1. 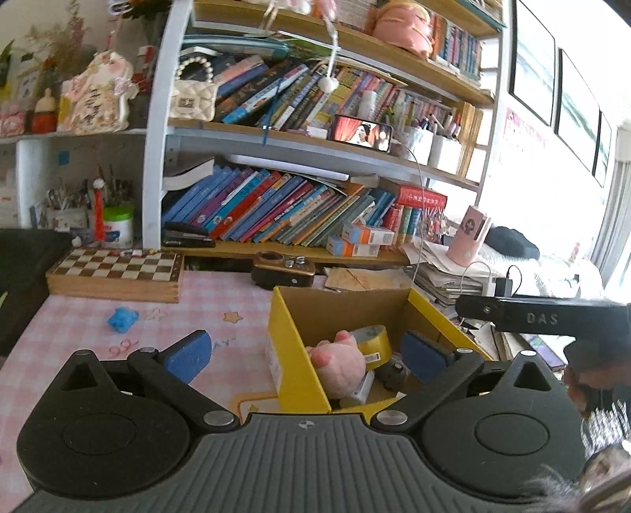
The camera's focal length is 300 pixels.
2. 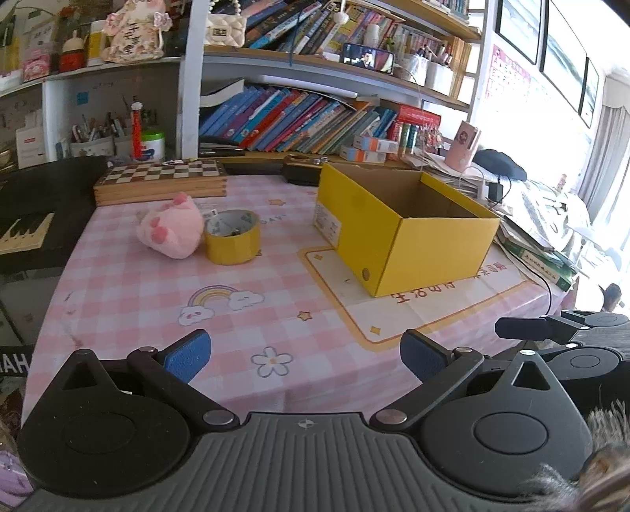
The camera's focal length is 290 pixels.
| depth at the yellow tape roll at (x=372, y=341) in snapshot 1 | 38 cm |
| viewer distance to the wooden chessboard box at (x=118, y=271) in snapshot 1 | 48 cm |
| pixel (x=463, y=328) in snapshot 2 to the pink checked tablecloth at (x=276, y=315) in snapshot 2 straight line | 25 cm |
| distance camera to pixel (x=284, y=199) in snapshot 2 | 62 cm |
